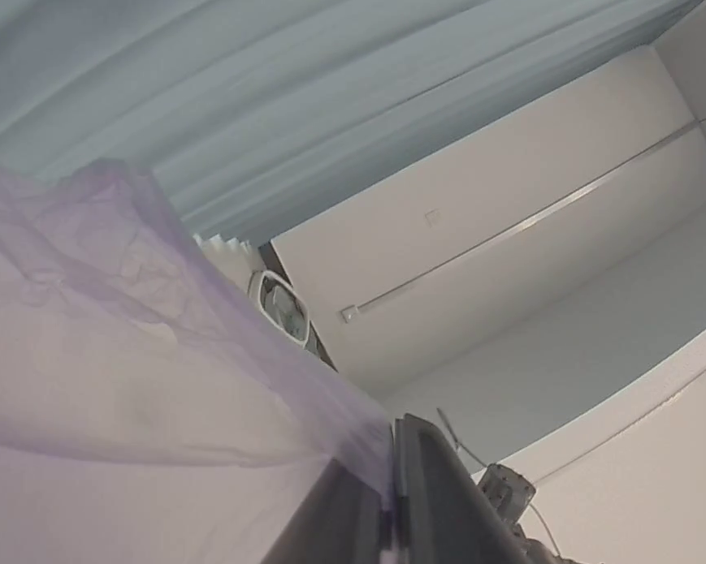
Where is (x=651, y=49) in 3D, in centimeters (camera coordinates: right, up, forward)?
(175.8, 131.2, 187.5)

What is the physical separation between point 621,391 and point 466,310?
1143mm

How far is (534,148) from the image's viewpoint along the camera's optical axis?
2.05 m

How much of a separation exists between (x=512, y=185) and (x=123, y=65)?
1.98m

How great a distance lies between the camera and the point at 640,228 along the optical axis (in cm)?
199.0

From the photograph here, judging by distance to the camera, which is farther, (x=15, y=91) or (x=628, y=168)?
(x=628, y=168)

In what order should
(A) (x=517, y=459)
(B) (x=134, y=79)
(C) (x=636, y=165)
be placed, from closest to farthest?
(B) (x=134, y=79) → (A) (x=517, y=459) → (C) (x=636, y=165)

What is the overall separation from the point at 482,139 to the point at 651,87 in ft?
3.58

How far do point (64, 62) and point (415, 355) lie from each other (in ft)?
6.83

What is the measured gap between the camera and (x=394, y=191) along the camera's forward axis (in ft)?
7.16

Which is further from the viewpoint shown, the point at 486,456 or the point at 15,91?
the point at 486,456

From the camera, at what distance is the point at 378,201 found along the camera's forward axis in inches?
86.66

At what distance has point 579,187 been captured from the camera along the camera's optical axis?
6.671ft

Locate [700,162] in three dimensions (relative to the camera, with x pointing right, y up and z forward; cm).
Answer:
(200.1, 61.7, 190.3)

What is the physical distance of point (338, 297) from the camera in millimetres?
2302

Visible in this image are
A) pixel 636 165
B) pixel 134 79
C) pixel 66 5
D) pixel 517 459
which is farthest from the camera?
pixel 636 165

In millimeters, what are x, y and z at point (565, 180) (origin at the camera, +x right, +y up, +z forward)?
(1128, 515, 2040)

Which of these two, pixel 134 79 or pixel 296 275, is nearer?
pixel 134 79

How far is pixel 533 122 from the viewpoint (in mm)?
2029

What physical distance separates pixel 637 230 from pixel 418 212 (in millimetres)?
1215

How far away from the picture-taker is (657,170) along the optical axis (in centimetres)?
194.6

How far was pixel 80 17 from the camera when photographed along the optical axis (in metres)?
0.38

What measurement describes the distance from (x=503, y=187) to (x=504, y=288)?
0.54 metres
